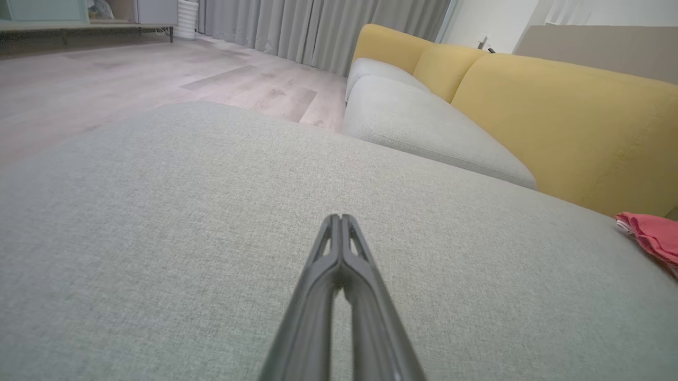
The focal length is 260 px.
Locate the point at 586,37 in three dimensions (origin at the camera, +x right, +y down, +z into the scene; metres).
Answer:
(1.110, -0.740, 1.091)

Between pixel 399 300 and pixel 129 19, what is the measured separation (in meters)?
2.773

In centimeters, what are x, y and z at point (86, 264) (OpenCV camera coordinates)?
(-15.9, 4.0, 15.6)

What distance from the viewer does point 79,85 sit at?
1.159 m

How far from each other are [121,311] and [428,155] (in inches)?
26.37

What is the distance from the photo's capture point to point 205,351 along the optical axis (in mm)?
140

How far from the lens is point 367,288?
0.233 feet

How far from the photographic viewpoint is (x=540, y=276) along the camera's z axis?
0.256 metres

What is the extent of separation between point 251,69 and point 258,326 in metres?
2.630

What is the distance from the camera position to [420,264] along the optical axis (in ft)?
0.746

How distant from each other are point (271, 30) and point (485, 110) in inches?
119.11

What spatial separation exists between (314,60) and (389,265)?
12.008 ft

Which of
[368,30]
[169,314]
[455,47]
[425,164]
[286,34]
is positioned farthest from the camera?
[286,34]

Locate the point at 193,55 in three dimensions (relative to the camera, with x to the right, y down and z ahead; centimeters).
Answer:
(-124.8, -125.6, 216.7)

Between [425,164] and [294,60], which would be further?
[294,60]

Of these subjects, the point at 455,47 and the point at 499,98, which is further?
the point at 455,47

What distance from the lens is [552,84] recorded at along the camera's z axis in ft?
2.780

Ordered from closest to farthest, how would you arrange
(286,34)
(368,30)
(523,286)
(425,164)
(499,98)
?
(523,286) → (425,164) → (499,98) → (368,30) → (286,34)

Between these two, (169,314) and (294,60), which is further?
(294,60)

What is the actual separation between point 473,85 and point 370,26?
69.29 inches

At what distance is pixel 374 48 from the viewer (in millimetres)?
2630

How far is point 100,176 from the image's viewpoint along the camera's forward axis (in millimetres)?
220

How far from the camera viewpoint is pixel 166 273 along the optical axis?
6.51 inches
